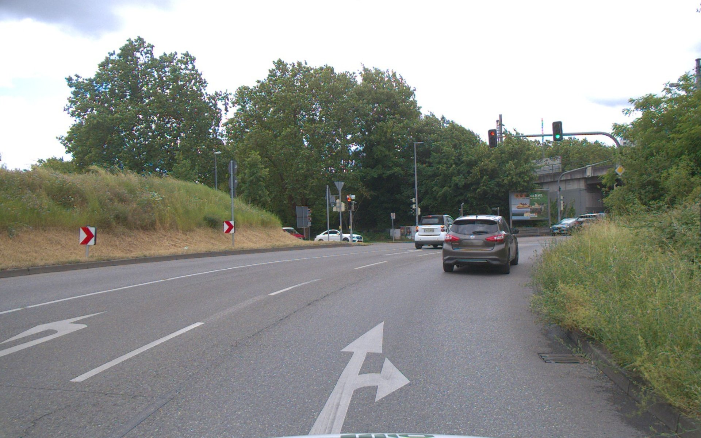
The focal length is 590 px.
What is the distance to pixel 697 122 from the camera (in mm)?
24472

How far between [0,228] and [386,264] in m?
11.7

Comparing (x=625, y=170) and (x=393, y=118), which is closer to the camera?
(x=625, y=170)

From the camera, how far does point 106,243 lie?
818 inches

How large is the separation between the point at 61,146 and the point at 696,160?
4483 centimetres

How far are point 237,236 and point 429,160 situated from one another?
1461 inches

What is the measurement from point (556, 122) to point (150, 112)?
3284 cm

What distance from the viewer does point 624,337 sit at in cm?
524

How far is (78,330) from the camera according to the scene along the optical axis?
306 inches

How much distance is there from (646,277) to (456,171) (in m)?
53.5

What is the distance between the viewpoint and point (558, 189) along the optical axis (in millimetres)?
61372

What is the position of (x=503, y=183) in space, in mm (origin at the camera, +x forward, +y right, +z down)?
(57651, 14385, -3002)

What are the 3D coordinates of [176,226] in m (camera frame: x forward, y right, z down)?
(25.84, -7.87, 0.45)

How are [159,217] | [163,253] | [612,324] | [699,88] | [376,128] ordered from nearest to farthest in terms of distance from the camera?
[612,324]
[163,253]
[159,217]
[699,88]
[376,128]

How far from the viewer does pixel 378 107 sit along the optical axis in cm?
6968

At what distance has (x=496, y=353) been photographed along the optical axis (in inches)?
272

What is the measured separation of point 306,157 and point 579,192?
2809cm

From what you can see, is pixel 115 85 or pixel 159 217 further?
pixel 115 85

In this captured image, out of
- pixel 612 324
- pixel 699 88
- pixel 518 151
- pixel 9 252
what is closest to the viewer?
pixel 612 324

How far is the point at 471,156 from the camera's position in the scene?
5974 cm

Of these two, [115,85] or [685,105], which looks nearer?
[685,105]

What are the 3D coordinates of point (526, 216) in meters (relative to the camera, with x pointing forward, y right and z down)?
(57.93, 16.75, 0.14)

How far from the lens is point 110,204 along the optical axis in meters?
22.7
